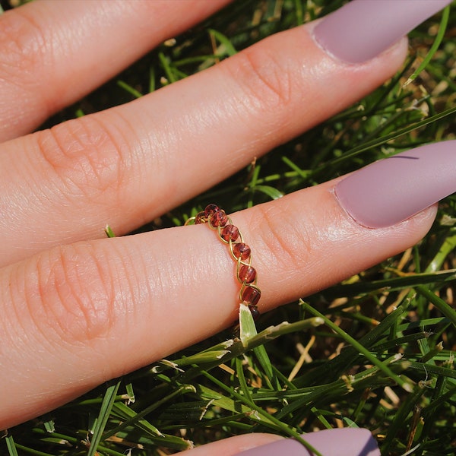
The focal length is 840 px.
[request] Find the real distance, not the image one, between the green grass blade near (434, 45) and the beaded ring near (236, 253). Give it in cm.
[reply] 4.9 cm
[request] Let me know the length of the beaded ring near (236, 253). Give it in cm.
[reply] 1.7 cm
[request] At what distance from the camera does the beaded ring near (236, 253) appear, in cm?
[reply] 11.8 cm
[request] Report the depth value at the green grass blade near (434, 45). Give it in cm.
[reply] 13.5 cm
